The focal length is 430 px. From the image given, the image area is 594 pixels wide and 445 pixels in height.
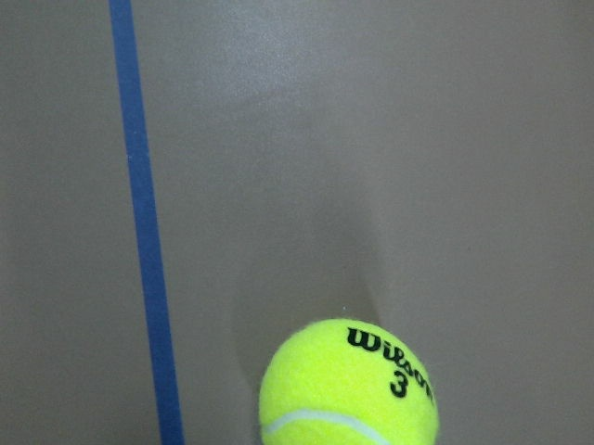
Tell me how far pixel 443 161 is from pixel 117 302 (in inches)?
7.10

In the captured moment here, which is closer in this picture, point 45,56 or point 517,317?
point 45,56

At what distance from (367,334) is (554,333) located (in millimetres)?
132

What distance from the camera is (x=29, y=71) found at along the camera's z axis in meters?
0.206

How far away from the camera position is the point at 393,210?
224 millimetres

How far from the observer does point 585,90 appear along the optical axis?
24.5cm

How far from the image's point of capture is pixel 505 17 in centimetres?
24.2

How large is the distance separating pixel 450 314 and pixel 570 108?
0.451ft

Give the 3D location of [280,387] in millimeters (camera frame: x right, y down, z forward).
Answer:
(-6, 61, 157)

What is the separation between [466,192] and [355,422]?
0.140m

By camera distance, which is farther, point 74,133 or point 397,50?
point 397,50

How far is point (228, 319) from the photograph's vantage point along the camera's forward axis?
209mm

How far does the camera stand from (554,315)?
23.2 centimetres

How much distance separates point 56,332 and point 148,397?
0.172 feet

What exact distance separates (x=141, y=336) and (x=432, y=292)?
0.147 metres

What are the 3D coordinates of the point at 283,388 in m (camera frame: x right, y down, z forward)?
(-0.005, 0.061, 0.156)

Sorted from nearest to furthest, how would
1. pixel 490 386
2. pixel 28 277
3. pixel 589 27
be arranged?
pixel 28 277 → pixel 490 386 → pixel 589 27

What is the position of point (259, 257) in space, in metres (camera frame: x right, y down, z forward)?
(-0.019, 0.018, 0.213)

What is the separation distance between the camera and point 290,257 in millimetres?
215

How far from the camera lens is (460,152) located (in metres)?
0.232

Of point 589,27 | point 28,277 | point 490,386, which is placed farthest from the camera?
point 589,27

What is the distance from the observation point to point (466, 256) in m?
0.228

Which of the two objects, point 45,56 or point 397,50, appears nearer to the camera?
point 45,56
